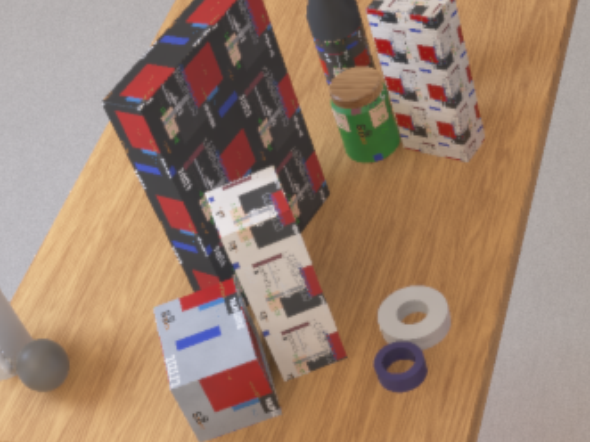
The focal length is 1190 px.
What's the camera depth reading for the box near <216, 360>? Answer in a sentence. The box near <216, 360> is at a depth of 1.13 meters.
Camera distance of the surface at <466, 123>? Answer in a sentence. The surface at <466, 123> appears at a camera distance of 1.33 meters.
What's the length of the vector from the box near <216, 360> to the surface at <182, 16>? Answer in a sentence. In the real scene, the box near <216, 360> and the surface at <182, 16> are separated by 0.34 meters, point to point.
